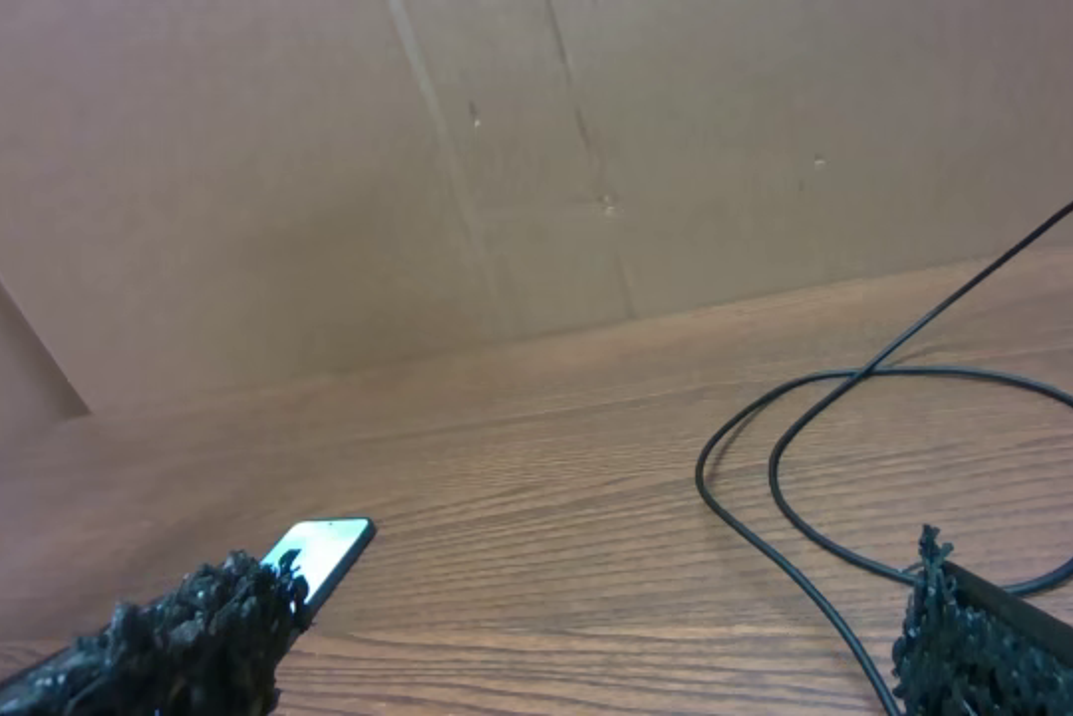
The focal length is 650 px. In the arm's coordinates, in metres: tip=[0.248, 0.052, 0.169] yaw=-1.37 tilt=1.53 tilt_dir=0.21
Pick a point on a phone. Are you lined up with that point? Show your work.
Phone: pixel (322, 551)
Spot straight below the gripper: below the image
Gap right in the image ≈ -0.252 m
Gap up in the image ≈ 0.256 m
Image right, in the arm's axes = (cos(yaw), sin(yaw)) = (cos(-1.37), sin(-1.37)) = (0.199, -0.980)
Image up, in the arm's axes = (-sin(yaw), cos(yaw)) = (0.980, 0.199)
Move = gap right × image right + gap up × image up = -0.252 × (0.199, -0.980) + 0.256 × (0.980, 0.199) = (0.201, 0.298) m
New position = tip + move = (0.248, 0.052) + (0.201, 0.298) = (0.449, 0.350) m
Distance to move = √(0.201² + 0.298²) = 0.359 m
Lined up (within 0.02 m)? 0.359 ≥ 0.02, so no
